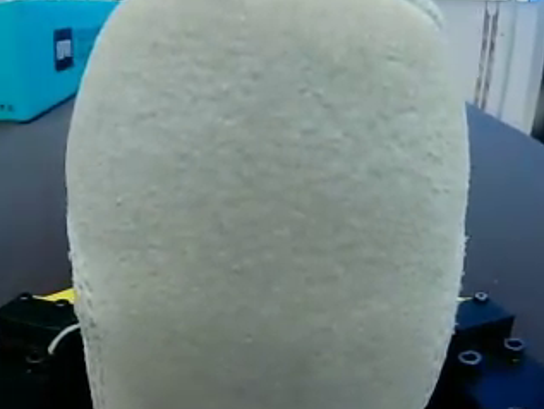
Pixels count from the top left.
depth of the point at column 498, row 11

270.2 centimetres

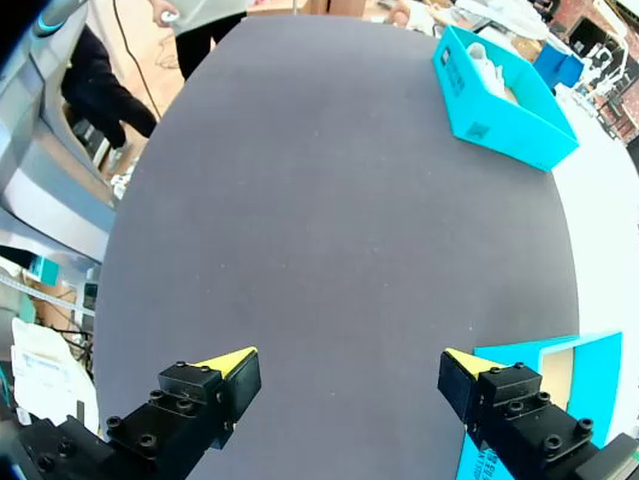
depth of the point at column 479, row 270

34.8 centimetres

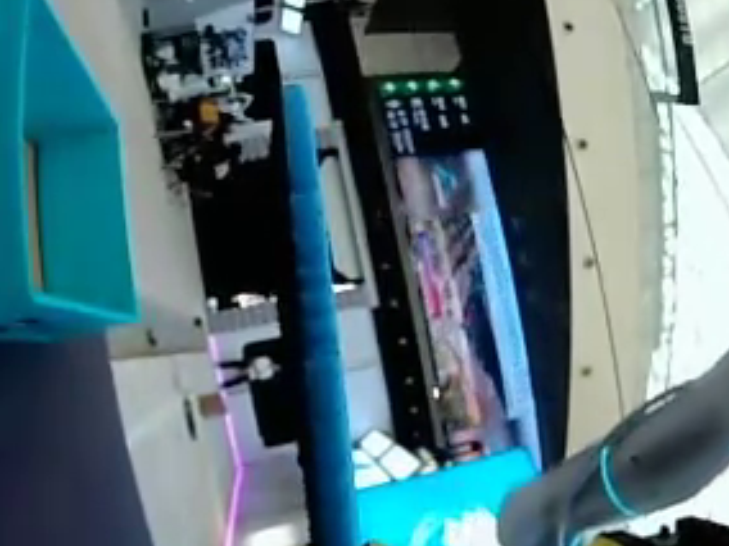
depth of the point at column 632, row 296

566.9 centimetres

